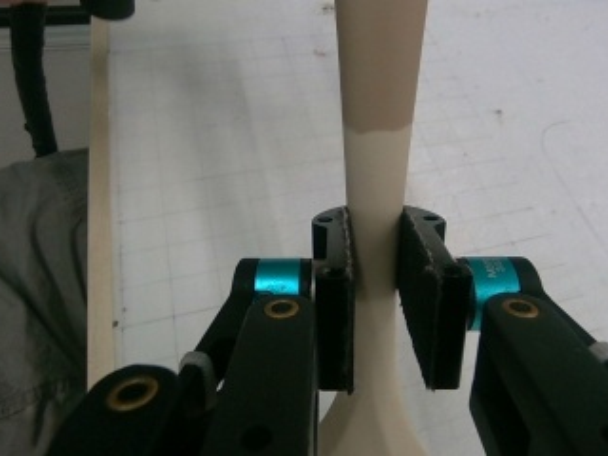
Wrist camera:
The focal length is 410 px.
Out of pixel (532, 303) and pixel (236, 151), the one further from the camera is pixel (236, 151).
From where the picture was taken, pixel (339, 158) is about 26 cm away.
The scene depth at pixel (512, 42) is 33 cm.
The scene depth at pixel (246, 430) is 4 cm.
